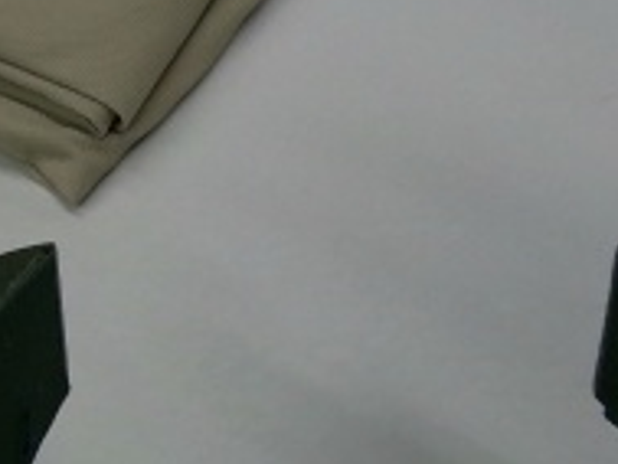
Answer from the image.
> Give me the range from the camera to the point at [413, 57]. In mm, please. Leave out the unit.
208
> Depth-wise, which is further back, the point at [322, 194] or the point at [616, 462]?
point at [322, 194]
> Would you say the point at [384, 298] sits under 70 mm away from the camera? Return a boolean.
False
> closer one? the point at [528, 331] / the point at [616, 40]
point at [528, 331]
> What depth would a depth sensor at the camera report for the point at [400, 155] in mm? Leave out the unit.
185
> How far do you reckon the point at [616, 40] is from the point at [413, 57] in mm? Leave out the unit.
59
